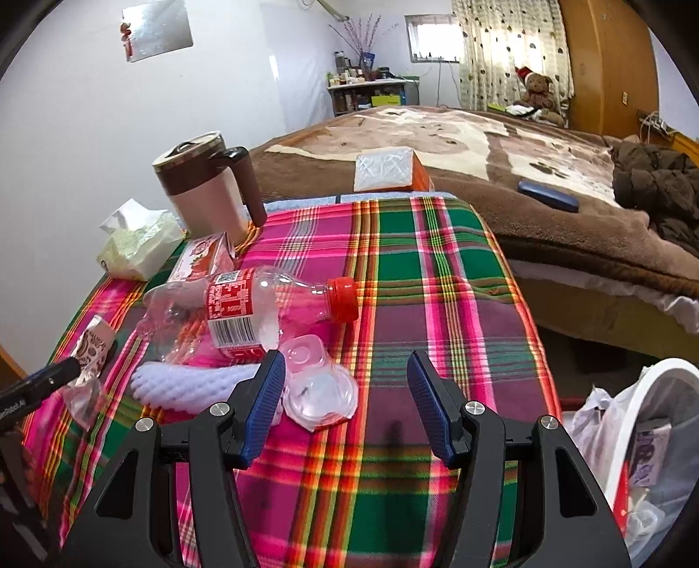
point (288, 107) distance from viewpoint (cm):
158
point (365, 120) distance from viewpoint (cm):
102
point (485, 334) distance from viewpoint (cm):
16
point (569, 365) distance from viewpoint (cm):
41
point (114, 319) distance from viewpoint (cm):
24
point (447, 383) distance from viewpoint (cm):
9
